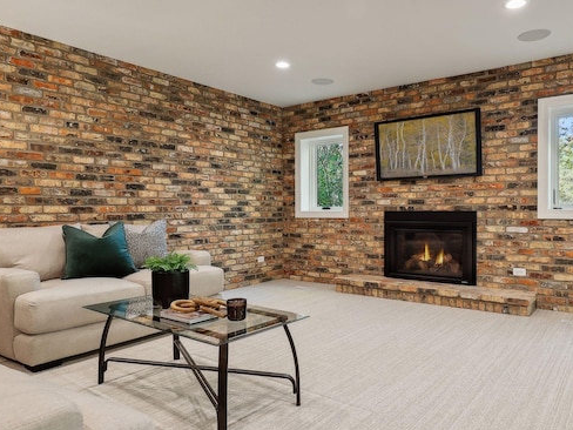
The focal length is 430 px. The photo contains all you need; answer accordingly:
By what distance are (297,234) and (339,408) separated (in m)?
4.04

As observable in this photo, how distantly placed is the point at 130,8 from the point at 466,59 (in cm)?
309

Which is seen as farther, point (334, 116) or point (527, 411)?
point (334, 116)

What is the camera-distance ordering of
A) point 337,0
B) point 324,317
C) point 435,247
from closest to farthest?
1. point 337,0
2. point 324,317
3. point 435,247

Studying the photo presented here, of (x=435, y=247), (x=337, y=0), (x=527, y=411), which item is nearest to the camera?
(x=527, y=411)

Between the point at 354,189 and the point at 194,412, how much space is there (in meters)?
3.87

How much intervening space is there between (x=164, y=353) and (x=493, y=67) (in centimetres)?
416

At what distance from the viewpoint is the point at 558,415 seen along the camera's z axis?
2.06 meters

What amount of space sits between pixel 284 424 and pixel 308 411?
167mm

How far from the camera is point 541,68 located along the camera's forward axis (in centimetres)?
411

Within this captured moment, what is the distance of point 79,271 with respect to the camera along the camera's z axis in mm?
3510

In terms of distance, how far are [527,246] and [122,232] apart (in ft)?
12.8

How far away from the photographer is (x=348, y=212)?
566 cm

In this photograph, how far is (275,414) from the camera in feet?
7.18

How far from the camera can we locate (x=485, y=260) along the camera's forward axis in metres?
4.53

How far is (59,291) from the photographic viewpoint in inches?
117

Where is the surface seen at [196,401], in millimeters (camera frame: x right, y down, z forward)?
(-473, 991, 2366)

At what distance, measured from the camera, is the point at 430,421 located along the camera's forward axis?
6.75 ft

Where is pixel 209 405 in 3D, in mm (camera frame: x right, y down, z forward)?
(-396, 995, 2310)

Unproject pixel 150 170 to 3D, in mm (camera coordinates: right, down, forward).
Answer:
(-1447, -477, 4743)

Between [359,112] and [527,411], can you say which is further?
[359,112]

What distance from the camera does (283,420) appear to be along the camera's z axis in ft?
6.98
